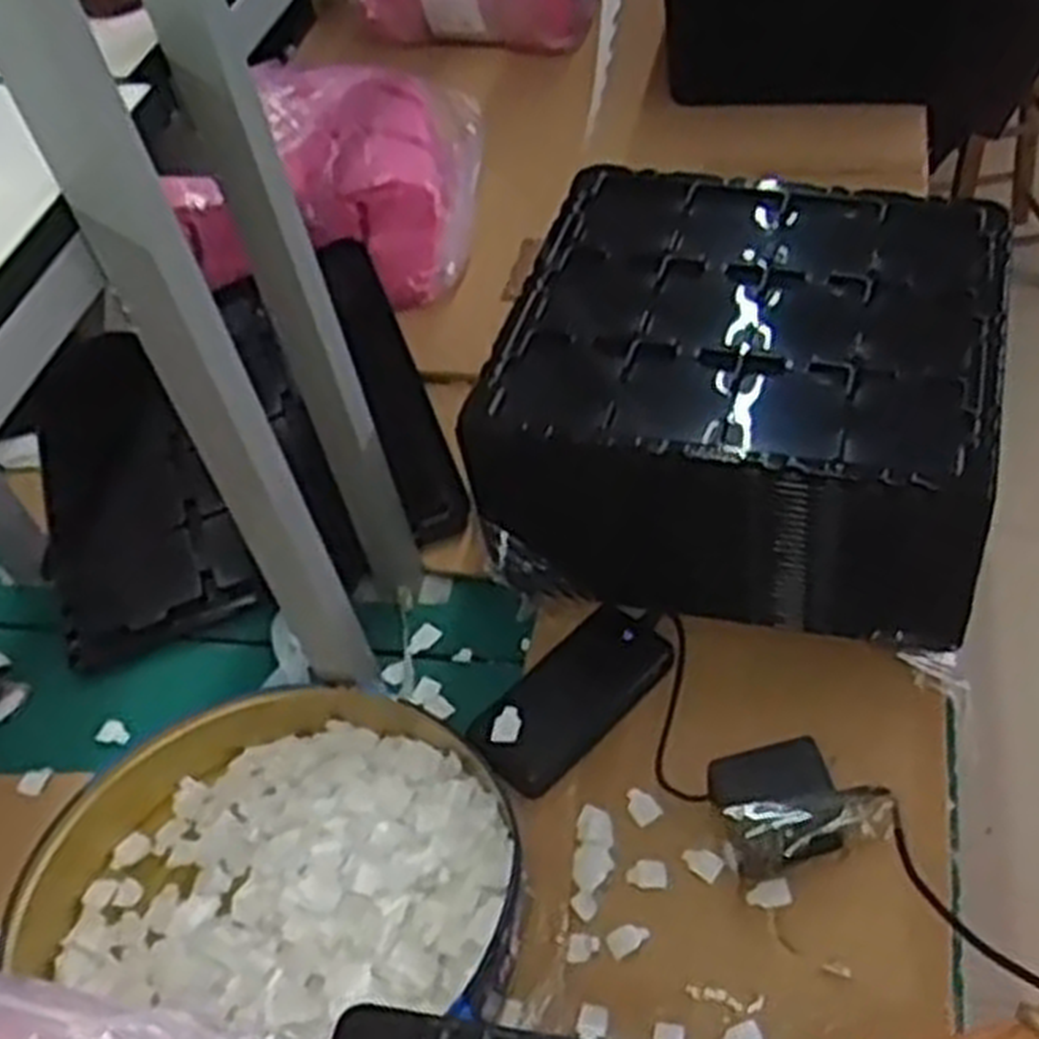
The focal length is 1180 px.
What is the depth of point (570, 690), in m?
0.868
